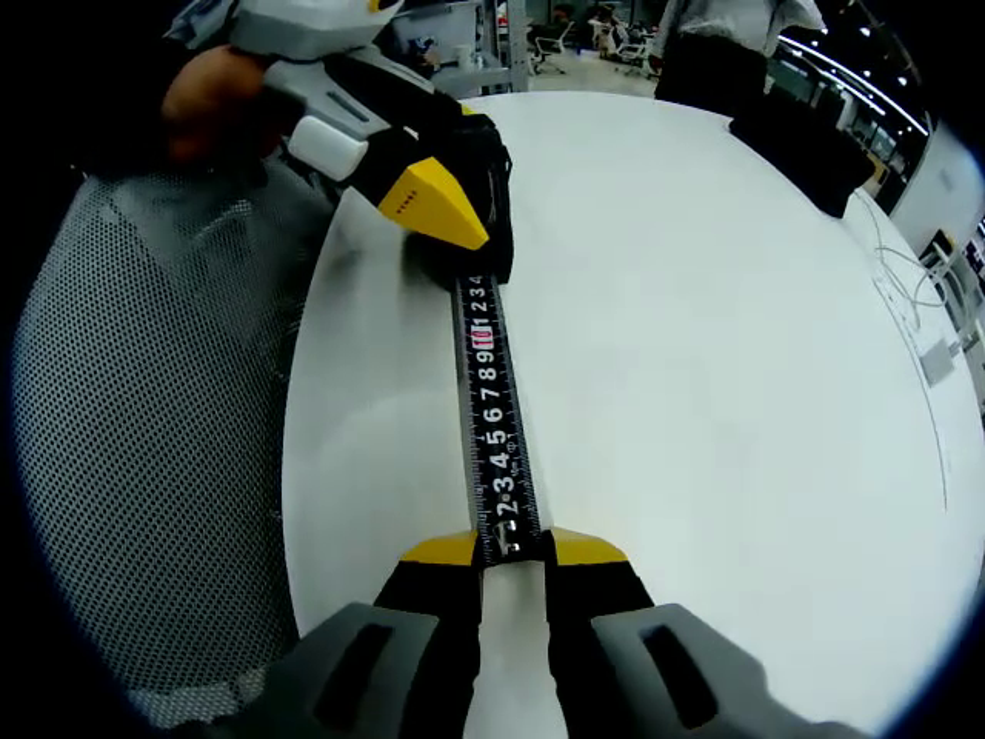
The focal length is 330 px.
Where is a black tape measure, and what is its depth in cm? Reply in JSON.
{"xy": [497, 470], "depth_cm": 12.5}
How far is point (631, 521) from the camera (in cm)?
12.6
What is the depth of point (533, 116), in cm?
30.7
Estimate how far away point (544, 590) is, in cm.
11.6
